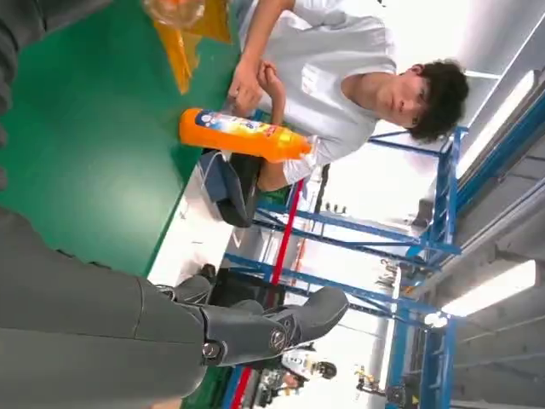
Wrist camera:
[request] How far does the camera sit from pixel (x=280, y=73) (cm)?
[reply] 111.3 centimetres
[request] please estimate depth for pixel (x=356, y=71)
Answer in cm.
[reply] 106.0 centimetres
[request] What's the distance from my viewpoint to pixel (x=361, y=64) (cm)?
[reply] 105.2 centimetres
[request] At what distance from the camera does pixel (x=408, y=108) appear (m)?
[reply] 0.974 metres
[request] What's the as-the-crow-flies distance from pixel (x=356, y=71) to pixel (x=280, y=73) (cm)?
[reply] 22.1 centimetres
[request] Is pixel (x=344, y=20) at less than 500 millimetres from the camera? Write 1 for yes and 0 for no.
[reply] 0
